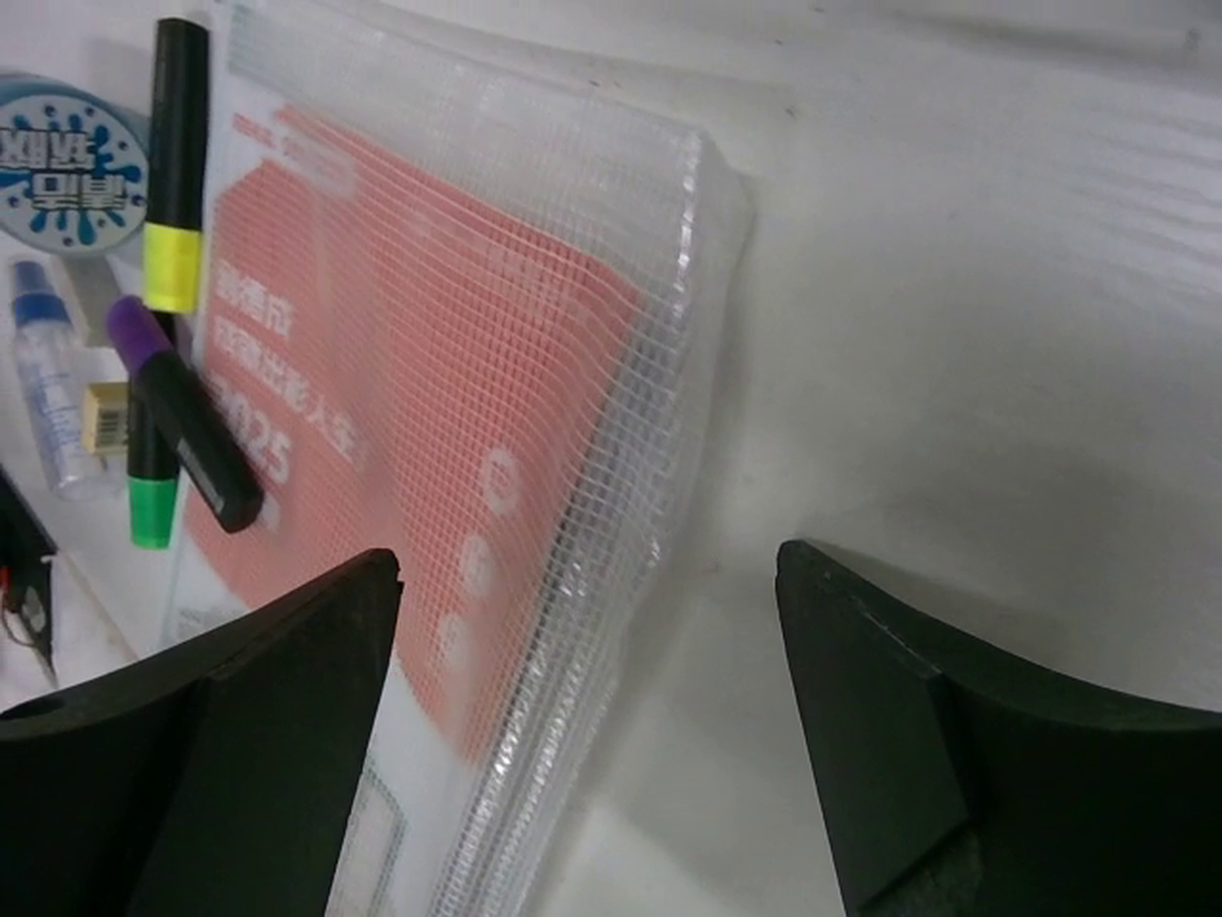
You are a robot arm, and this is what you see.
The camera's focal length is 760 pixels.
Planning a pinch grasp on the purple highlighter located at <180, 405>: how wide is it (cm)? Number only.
2.2
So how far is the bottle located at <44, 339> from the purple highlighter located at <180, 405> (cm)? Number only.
15.1
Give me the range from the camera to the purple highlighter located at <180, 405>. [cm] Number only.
28.6
